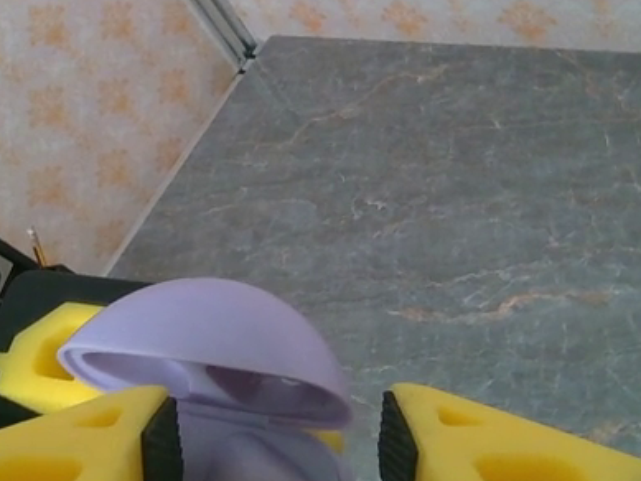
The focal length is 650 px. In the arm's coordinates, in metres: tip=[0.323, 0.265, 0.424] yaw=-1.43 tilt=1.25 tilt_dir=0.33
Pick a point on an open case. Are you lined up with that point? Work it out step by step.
Open case: at (211, 350)
Where the gripper would land, going straight down: (289, 421)
Offset right in the picture ≈ -0.005 m
Offset up in the picture ≈ 0.006 m
Picture right, in the arm's axes = (cos(yaw), sin(yaw)) = (cos(-1.43), sin(-1.43)) = (0.140, -0.990)
Picture up, in the arm's axes = (-sin(yaw), cos(yaw)) = (0.990, 0.140)
Move = offset right × picture right + offset up × picture up = -0.005 × (0.140, -0.990) + 0.006 × (0.990, 0.140) = (0.005, 0.006) m
New position = tip + move = (0.323, 0.265) + (0.005, 0.006) = (0.328, 0.271) m
Distance to move = √(0.005² + 0.006²) = 0.008 m
Lined up (within 0.02 m)? 0.008 < 0.02, so yes
